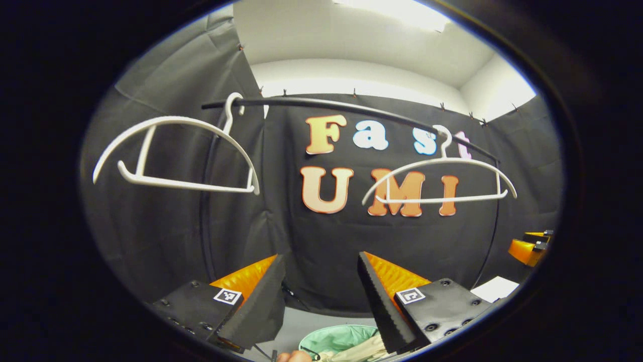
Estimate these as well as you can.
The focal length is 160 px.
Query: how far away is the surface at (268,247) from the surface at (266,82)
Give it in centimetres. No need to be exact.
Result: 170 cm.
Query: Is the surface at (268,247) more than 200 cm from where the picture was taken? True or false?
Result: False.
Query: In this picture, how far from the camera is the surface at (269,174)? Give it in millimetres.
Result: 1010 mm.
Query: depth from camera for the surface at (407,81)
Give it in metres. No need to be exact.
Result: 1.14 m.
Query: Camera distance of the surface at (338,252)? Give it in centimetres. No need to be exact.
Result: 96 cm.
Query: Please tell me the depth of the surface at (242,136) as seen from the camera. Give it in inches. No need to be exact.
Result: 32 in.
